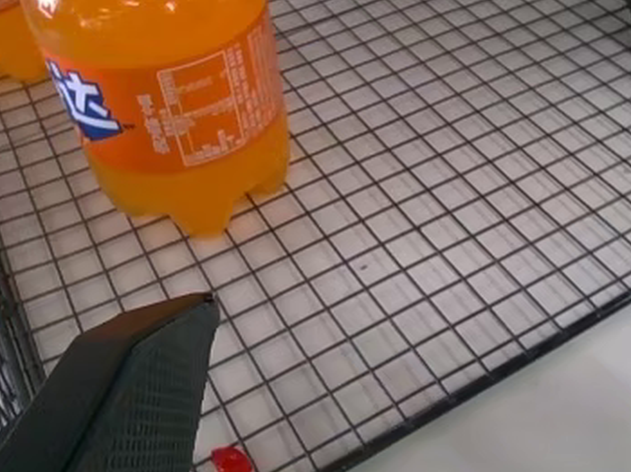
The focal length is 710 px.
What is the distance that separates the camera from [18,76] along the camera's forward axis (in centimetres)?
29.1

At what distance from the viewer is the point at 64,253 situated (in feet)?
0.78

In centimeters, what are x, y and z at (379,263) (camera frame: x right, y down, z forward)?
(2.0, 0.9, 22.0)

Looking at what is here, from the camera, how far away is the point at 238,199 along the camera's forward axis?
221mm

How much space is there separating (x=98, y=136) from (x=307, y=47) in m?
0.13

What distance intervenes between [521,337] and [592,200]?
60 mm

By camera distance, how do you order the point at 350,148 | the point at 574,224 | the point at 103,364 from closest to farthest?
1. the point at 103,364
2. the point at 574,224
3. the point at 350,148

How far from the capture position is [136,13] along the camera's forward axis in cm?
17.4

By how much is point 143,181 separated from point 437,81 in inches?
5.00

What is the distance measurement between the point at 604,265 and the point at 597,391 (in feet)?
0.14

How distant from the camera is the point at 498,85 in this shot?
0.885 ft

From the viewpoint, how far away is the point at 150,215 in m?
0.22

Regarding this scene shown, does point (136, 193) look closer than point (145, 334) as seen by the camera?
No

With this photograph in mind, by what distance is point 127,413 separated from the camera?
0.241ft

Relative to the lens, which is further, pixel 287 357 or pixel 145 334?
pixel 287 357

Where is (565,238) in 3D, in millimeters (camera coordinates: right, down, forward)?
(78, 1, 216)

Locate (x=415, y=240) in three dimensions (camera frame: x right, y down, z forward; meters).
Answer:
(0.032, 0.002, 0.224)

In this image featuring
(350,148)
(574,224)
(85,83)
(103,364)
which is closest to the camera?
(103,364)

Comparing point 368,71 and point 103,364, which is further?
point 368,71

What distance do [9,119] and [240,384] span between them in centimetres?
15.4

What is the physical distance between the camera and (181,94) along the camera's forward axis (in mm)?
185

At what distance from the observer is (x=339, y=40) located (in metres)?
0.30

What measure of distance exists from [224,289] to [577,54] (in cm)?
16.9
